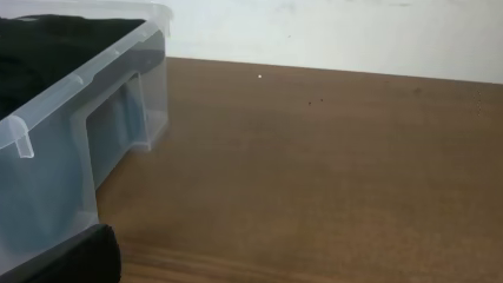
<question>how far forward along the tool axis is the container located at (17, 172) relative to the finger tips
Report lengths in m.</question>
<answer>About 0.121m along the axis.</answer>
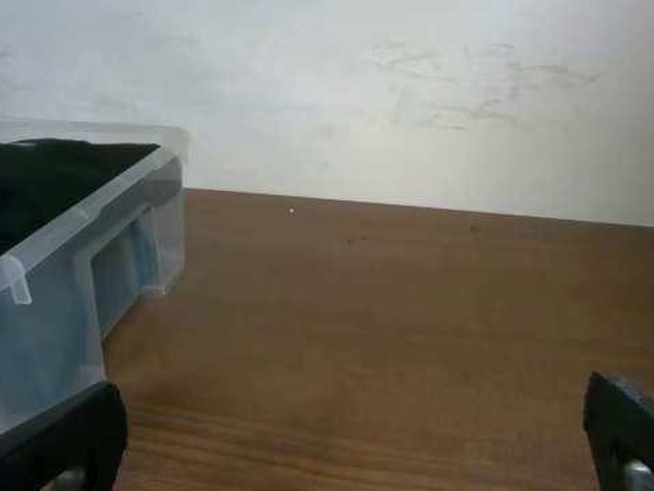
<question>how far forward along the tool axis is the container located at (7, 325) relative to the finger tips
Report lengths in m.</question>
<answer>About 0.121m along the axis.</answer>
